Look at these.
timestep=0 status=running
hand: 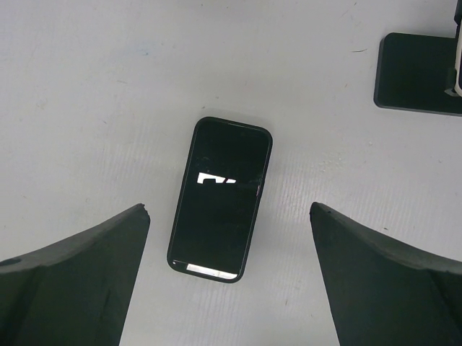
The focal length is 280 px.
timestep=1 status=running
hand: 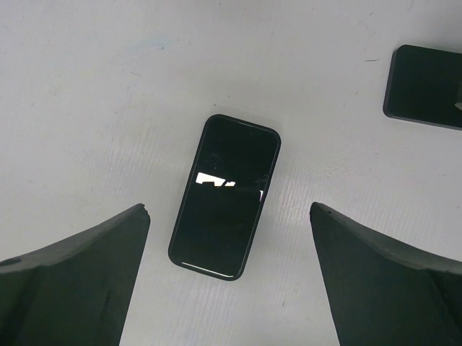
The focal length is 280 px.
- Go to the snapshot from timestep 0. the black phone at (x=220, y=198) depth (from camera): 10 inches.
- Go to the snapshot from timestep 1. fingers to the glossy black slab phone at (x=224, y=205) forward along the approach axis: 3 inches.
